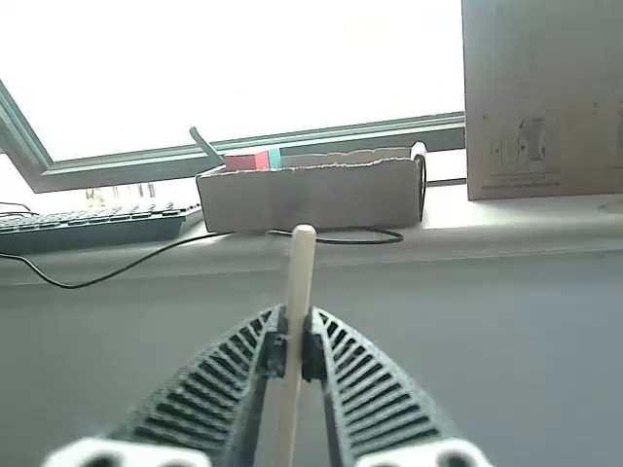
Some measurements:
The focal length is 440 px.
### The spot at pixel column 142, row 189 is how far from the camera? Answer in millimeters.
804 mm or so.

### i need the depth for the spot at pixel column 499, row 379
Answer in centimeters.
I'd say 39.0 cm.

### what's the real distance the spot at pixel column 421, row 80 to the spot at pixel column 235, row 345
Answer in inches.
Best guess: 24.7 in.

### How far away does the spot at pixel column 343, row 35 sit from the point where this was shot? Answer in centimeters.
63.4 cm, roughly.

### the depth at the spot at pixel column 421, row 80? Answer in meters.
0.654 m.

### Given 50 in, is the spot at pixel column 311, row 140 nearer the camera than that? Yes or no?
yes

